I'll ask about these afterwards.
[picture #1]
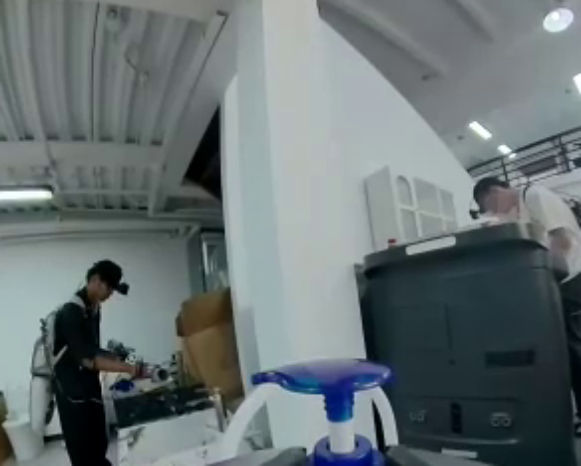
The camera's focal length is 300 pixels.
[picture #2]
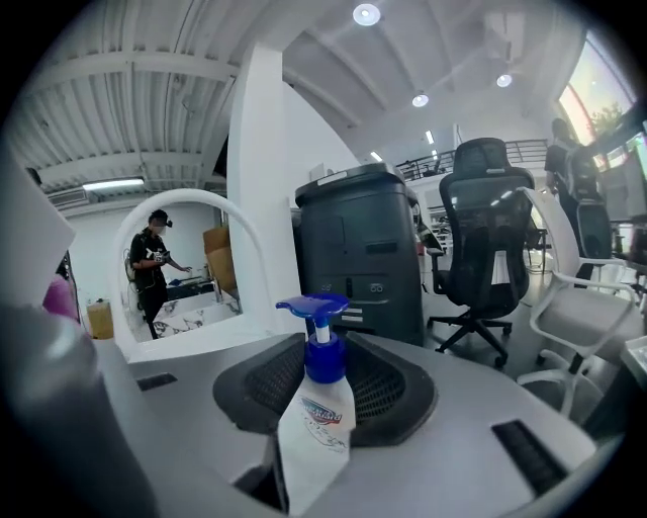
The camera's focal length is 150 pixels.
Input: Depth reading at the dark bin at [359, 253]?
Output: 2.0 feet
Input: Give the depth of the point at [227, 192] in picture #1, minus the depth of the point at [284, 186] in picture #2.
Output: 3.7 feet
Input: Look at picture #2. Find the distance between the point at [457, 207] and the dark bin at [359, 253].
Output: 1.7 feet
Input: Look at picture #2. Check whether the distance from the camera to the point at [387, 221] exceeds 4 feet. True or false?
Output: False
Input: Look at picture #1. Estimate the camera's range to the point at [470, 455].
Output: 1.8 feet
